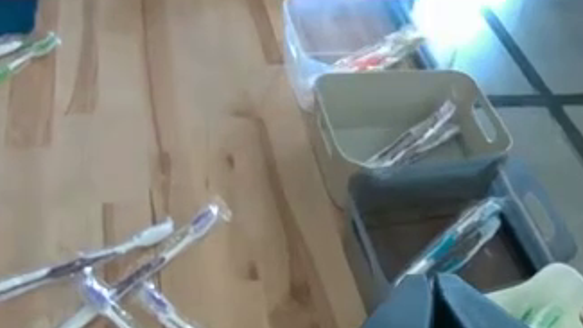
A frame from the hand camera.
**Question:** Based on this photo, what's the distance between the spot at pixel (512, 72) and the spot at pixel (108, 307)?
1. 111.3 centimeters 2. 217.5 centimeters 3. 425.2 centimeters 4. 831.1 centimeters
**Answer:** 2. 217.5 centimeters

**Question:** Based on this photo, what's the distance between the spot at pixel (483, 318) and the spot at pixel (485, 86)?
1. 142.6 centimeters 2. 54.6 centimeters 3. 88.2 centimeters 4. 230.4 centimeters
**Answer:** 4. 230.4 centimeters

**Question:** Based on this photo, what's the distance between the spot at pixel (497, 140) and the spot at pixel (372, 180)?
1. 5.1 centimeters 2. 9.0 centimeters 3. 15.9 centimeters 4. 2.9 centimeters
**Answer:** 3. 15.9 centimeters

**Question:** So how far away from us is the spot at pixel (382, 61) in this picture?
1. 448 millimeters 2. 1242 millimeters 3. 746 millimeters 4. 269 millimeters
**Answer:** 3. 746 millimeters

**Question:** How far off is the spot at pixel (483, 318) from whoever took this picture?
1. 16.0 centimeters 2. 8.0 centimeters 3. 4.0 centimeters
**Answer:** 2. 8.0 centimeters

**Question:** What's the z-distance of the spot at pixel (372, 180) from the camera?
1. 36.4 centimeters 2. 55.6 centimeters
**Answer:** 2. 55.6 centimeters

